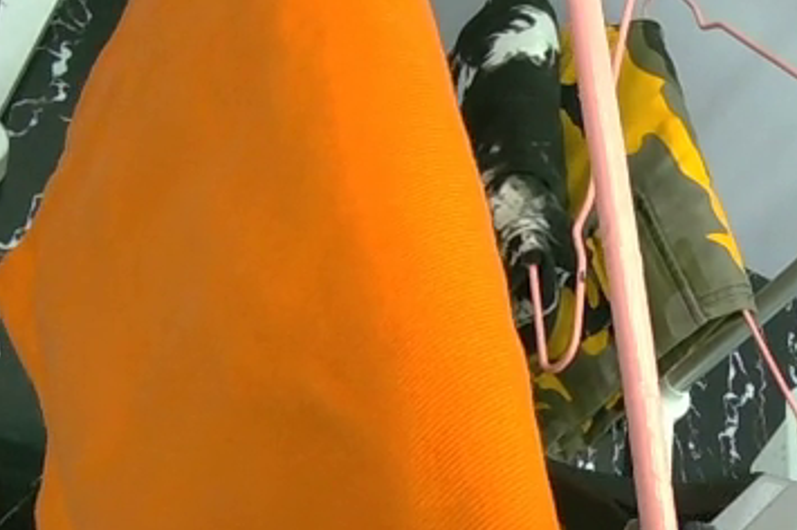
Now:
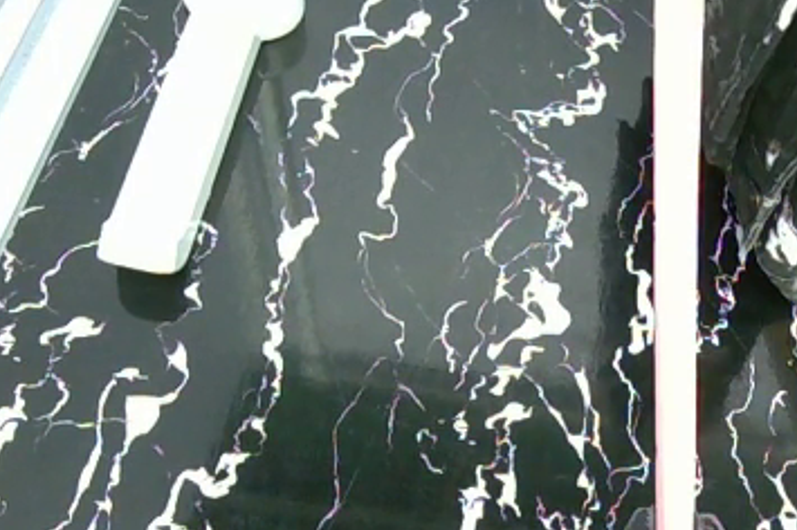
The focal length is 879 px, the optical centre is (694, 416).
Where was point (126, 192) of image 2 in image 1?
out of view
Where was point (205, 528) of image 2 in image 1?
out of view
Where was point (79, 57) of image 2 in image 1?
out of view
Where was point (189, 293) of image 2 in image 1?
out of view
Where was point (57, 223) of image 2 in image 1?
out of view
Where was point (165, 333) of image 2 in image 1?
out of view
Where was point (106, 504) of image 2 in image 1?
out of view
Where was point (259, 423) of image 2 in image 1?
out of view
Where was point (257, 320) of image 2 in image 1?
out of view
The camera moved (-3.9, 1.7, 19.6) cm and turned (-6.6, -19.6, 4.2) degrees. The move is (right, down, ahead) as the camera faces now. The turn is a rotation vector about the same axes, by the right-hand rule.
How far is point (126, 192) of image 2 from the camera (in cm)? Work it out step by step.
Same point in image 1: out of view, so can't triangulate
Depth ~ 38.5 cm
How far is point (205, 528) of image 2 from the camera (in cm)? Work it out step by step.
Same point in image 1: out of view, so can't triangulate
Depth ~ 36.3 cm
